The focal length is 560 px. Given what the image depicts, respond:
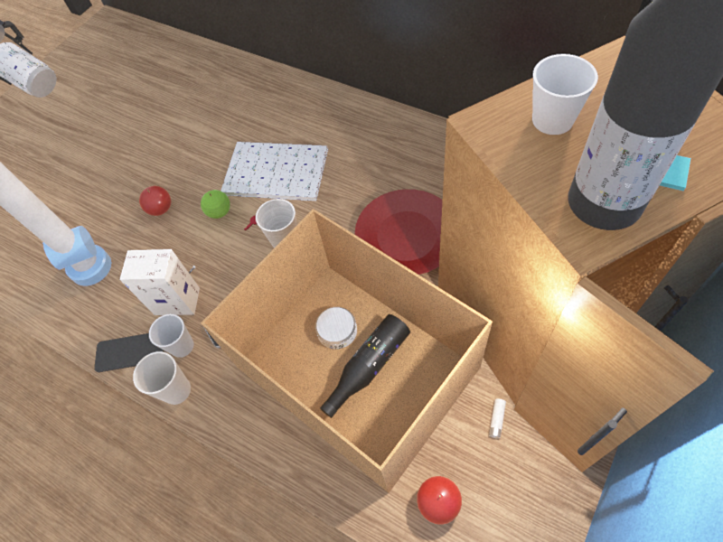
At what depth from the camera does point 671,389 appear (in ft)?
2.020

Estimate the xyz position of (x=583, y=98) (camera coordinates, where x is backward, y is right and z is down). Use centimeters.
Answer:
(-67.5, 26.9, -20.9)

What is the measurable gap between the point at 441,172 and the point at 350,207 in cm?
24.1

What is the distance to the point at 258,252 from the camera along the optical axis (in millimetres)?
1299

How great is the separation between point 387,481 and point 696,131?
68.9 centimetres

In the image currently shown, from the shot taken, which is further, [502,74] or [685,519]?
[502,74]

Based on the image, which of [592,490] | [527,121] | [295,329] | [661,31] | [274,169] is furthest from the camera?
[274,169]

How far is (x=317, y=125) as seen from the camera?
4.871 ft

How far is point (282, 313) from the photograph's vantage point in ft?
3.899

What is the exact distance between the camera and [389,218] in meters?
1.308

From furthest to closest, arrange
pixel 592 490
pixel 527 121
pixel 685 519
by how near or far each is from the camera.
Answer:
1. pixel 592 490
2. pixel 527 121
3. pixel 685 519

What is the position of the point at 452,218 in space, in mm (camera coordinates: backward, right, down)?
(-921, 150, -87)

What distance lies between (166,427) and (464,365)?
4.579 ft

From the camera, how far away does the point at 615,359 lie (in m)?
0.668

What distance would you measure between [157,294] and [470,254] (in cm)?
64.7

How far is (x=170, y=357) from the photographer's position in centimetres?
106.5

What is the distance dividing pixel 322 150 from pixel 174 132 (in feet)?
1.406

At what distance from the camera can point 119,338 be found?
1.213m

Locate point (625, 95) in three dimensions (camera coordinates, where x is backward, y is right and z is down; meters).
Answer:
(-0.506, 0.240, -0.160)

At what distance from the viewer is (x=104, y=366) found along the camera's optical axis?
1182 mm

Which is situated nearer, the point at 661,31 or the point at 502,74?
the point at 661,31

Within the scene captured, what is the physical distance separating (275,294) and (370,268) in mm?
200

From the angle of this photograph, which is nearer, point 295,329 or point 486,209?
point 486,209
